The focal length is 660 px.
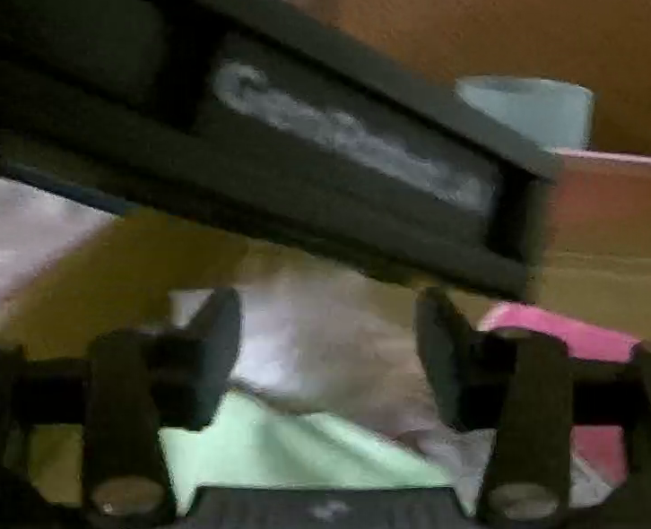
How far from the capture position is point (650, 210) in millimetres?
326

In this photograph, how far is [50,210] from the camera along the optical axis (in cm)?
42.2

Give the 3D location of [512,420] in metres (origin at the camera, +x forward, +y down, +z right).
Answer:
(0.075, 0.019, 0.022)

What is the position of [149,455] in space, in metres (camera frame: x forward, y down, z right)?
(0.068, 0.021, -0.018)

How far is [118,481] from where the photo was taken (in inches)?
2.45

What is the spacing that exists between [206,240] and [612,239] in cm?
21.1

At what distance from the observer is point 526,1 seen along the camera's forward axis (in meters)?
0.369

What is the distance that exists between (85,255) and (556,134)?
256 millimetres

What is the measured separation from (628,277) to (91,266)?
27.0 centimetres

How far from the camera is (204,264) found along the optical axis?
31.8 cm

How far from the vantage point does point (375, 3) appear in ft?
1.220

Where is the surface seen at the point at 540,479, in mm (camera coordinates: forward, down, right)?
(63, 22, 21)

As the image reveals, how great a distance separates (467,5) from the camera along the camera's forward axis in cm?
37.0

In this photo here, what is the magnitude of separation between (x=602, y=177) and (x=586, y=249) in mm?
42

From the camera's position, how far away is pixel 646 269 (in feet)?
1.109

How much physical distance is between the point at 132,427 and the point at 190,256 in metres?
0.232

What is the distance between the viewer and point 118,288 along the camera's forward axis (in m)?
0.239

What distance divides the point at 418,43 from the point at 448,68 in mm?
24
